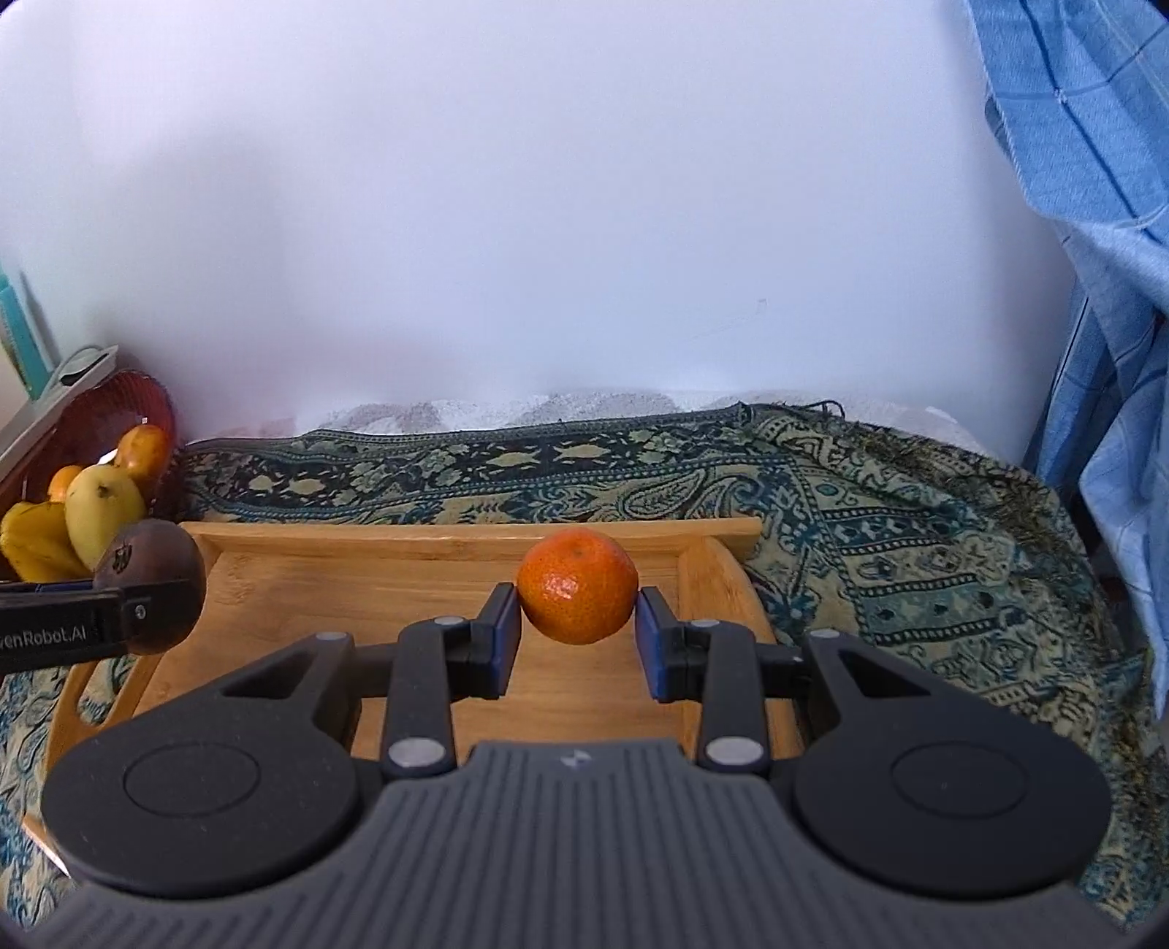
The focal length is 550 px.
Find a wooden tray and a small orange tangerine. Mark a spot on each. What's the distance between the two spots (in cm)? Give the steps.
Wooden tray: at (364, 577), depth ≈ 28.2 cm
Small orange tangerine: at (577, 591), depth ≈ 13.5 cm
Gap in the image plane ≈ 12.3 cm
Depth gap = 28.2 − 13.5 = 14.7 cm
Total distance = √(gap in the image plane² + depth gap²) = √(12.3² + 14.7²) = 19.2 cm
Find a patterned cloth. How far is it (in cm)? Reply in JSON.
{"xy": [876, 524], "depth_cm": 28.1}
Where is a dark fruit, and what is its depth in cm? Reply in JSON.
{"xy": [161, 555], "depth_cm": 18.3}
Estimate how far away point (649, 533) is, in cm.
26.8
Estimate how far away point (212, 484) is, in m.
0.401
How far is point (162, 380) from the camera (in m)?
0.506
